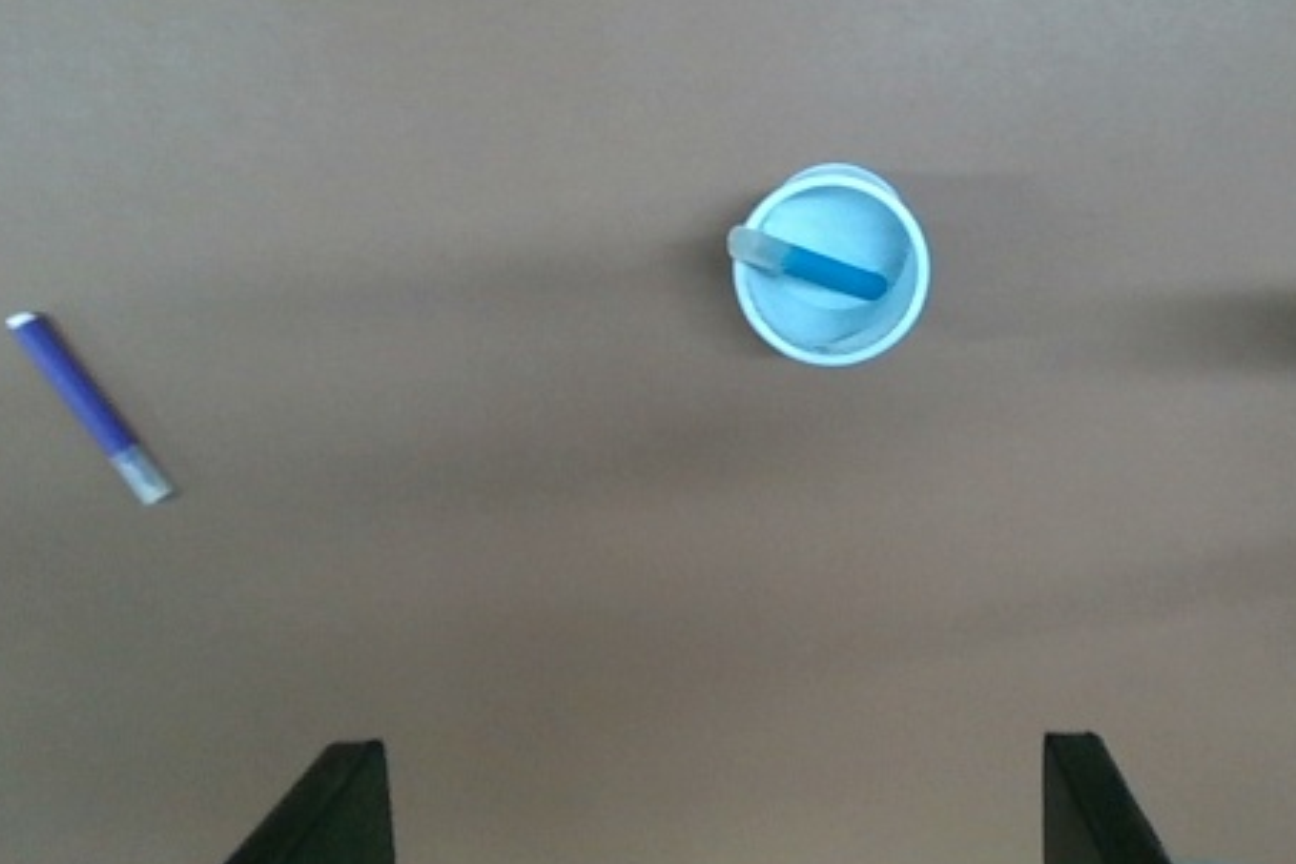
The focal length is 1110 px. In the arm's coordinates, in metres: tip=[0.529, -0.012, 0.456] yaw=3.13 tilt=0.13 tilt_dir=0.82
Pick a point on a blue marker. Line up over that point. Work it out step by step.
Blue marker: at (825, 267)
Spot straight below the gripper: (831, 294)
Gap right in the image ≈ -0.002 m
Gap up in the image ≈ 0.016 m
Image right, in the arm's axes = (cos(yaw), sin(yaw)) = (cos(3.13), sin(3.13)) = (-1.000, 0.012)
Image up, in the arm's axes = (-sin(yaw), cos(yaw)) = (-0.012, -1.000)
Move = gap right × image right + gap up × image up = -0.002 × (-1.000, 0.012) + 0.016 × (-0.012, -1.000) = (0.002, -0.016) m
Target = tip + move = (0.529, -0.012) + (0.002, -0.016) = (0.531, -0.028) m
Length of the move = √(0.002² + (-0.016)²) = 0.016 m
Already lined up (within 0.02 m)? 0.016 < 0.02, so yes
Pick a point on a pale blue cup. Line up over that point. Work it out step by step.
Pale blue cup: at (879, 316)
Spot straight below the gripper: (831, 294)
Gap right in the image ≈ 0.025 m
Gap up in the image ≈ -0.009 m
Image right, in the arm's axes = (cos(yaw), sin(yaw)) = (cos(3.13), sin(3.13)) = (-1.000, 0.012)
Image up, in the arm's axes = (-sin(yaw), cos(yaw)) = (-0.012, -1.000)
Move = gap right × image right + gap up × image up = 0.025 × (-1.000, 0.012) + (-0.009) × (-0.012, -1.000) = (-0.025, 0.009) m
Target = tip + move = (0.529, -0.012) + (-0.025, 0.009) = (0.504, -0.003) m
Length of the move = √((-0.025)² + 0.009²) = 0.027 m
Already lined up (within 0.02 m)? 0.027 ≥ 0.02, so no
